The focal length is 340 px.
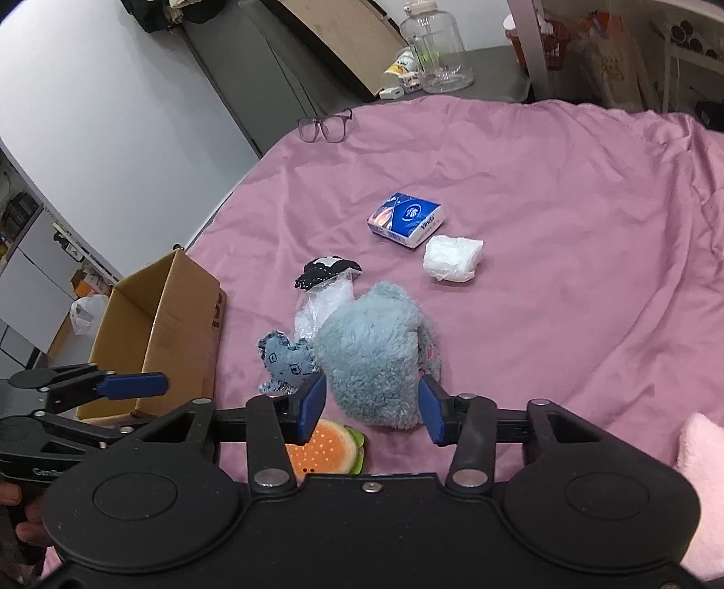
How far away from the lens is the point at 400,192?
0.395 m

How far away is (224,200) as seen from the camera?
1516mm

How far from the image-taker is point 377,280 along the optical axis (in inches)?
12.73

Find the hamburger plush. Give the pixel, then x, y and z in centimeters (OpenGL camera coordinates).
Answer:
(327,451), at (-3.0, -10.4, -21.3)

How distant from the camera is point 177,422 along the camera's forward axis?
0.249 ft

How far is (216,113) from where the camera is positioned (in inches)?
52.87

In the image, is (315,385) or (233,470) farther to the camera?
(233,470)

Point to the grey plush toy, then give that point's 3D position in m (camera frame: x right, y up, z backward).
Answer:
(375, 354), at (0.002, -0.031, -0.191)

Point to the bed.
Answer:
(565, 217)

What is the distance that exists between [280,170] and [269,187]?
0.042 metres

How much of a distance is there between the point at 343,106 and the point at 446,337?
67.1cm

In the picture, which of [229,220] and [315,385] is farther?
[229,220]

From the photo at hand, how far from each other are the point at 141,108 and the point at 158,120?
0.345 ft

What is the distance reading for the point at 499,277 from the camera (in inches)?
10.59

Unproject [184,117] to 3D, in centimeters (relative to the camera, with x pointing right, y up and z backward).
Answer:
(-85.7, 82.8, -120.6)

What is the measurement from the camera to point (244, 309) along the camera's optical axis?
381mm

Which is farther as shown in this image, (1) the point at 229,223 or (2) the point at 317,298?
(1) the point at 229,223

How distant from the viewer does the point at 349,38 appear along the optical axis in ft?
2.215

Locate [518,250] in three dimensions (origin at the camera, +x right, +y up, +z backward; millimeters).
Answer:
(130, 43, -278)

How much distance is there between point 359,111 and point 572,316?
51.4 centimetres
